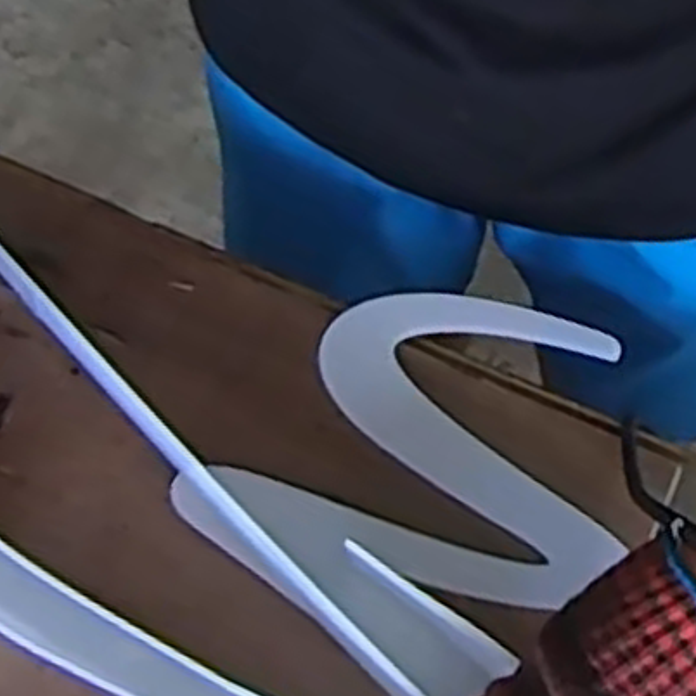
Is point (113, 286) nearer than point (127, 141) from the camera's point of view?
Yes

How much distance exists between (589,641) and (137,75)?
1338mm

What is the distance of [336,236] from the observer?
65.8 centimetres

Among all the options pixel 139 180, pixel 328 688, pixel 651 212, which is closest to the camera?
pixel 328 688

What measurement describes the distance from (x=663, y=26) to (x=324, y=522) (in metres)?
0.23

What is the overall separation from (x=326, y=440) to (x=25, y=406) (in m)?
0.13

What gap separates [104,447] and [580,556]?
0.668ft

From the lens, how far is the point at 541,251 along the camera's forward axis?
0.61 m

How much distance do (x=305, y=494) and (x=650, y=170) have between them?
20.1 cm

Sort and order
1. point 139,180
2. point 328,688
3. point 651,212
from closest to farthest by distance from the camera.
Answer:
1. point 328,688
2. point 651,212
3. point 139,180

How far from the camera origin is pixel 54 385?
52.0 cm

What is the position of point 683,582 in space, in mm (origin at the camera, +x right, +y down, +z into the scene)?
(98, 68, 331)

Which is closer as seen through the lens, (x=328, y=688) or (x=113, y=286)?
(x=328, y=688)

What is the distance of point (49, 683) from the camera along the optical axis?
0.47 metres

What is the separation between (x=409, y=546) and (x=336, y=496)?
0.04 meters

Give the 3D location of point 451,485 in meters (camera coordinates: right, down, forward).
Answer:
(0.044, 0.057, 0.480)

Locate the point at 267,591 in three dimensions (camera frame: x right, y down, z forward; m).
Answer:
(-0.030, 0.096, 0.476)

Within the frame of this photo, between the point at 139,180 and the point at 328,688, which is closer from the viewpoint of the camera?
the point at 328,688

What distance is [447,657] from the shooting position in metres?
0.44

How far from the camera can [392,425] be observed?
0.49 m

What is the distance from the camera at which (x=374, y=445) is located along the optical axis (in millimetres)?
489

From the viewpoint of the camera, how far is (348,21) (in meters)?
0.47

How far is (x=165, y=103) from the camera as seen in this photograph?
1.52 metres
